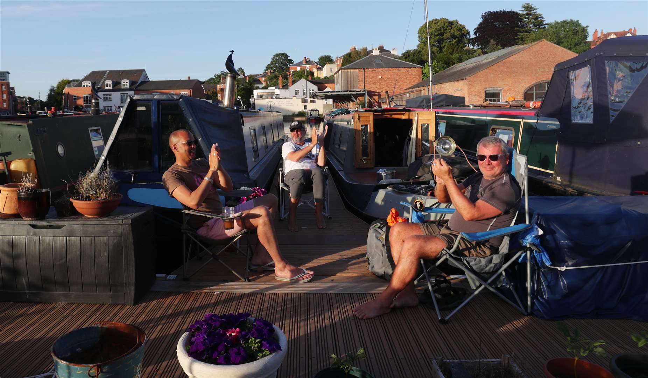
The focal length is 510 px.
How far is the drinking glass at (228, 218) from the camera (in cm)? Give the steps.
Opposite edges: (228, 206), (228, 229)
Actual span ≈ 18.7 cm
Span in the image = 229 − 206 = 23 px
Distance = focal length × actual span / span in the image = 510 × 18.7 / 23 = 414.7 cm
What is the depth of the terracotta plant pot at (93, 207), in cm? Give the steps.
Opposite edges: (71, 201), (122, 197)
Actual span ≈ 36.5 cm
Span in the image = √((122 − 71)² + (201 − 197)²) = 51 px
Distance = focal length × actual span / span in the image = 510 × 36.5 / 51 = 365.0 cm
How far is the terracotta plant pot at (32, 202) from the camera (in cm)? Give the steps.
Opposite edges: (17, 204), (50, 204)
Actual span ≈ 23.0 cm
Span in the image = 50 − 17 = 33 px
Distance = focal length × actual span / span in the image = 510 × 23.0 / 33 = 355.5 cm
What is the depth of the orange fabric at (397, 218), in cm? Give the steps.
Opposite edges: (391, 208), (406, 222)
Actual span ≈ 16.0 cm
Span in the image = √((406 − 391)² + (222 − 208)²) = 21 px
Distance = focal length × actual span / span in the image = 510 × 16.0 / 21 = 388.6 cm
